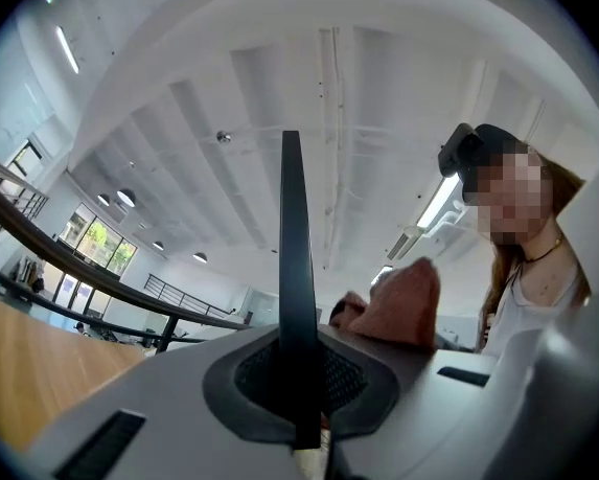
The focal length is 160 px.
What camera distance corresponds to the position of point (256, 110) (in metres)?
2.06

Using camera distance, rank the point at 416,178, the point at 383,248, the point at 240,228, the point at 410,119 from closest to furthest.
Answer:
the point at 410,119, the point at 416,178, the point at 383,248, the point at 240,228

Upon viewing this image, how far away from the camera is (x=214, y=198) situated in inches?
164.89

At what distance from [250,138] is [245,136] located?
0.353 feet

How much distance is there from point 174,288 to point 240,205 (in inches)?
195.85

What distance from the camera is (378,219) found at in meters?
3.21

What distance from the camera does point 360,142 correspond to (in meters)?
2.10

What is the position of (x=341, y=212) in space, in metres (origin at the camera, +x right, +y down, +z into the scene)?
(0.921, -0.604, 3.414)

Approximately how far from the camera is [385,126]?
1771mm

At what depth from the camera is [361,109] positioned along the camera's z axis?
170.0cm

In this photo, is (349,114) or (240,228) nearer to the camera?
(349,114)

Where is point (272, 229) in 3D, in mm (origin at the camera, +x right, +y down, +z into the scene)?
(-837, -327, 4815)

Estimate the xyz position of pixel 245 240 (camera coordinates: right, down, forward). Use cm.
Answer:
(-203.3, -0.8, 572.3)

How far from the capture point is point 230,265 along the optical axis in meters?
6.17

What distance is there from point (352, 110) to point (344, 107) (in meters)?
0.12

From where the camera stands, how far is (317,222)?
3.90m

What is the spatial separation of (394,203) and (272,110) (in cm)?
266.6

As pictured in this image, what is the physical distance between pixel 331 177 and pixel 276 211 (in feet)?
5.94

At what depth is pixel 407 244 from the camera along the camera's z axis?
2479 mm

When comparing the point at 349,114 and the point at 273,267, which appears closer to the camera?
the point at 349,114

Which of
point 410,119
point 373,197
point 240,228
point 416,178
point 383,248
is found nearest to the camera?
point 410,119

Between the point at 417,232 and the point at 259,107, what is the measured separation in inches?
125.01
